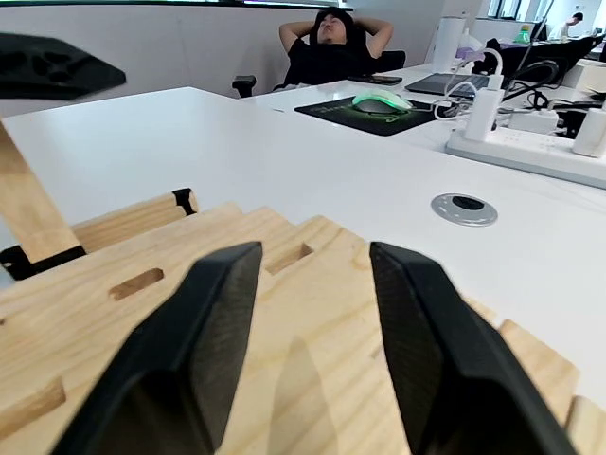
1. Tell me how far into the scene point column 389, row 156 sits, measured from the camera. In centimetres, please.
39.9 centimetres from the camera.
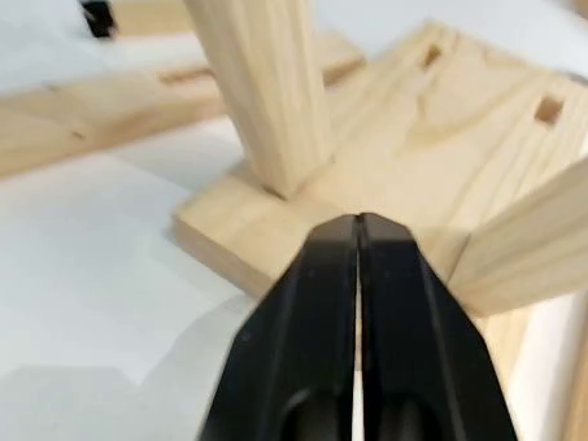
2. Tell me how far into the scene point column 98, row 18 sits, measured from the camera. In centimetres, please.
25.3 centimetres from the camera.
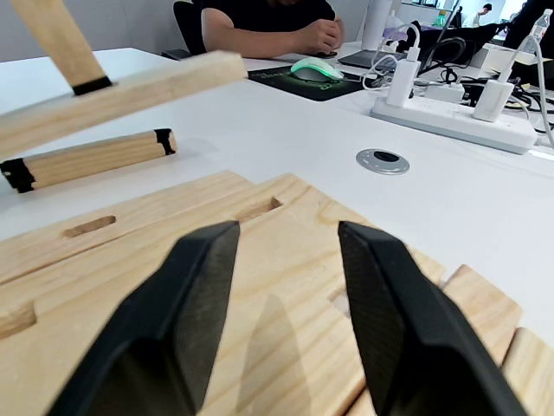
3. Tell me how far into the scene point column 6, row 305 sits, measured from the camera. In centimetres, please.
11.4 centimetres from the camera.
